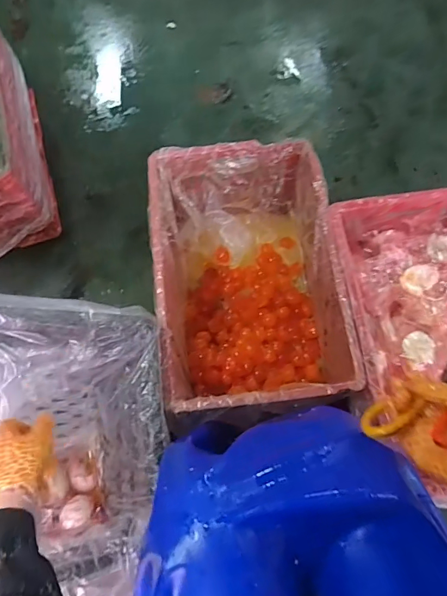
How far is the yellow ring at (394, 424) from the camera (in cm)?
45.0
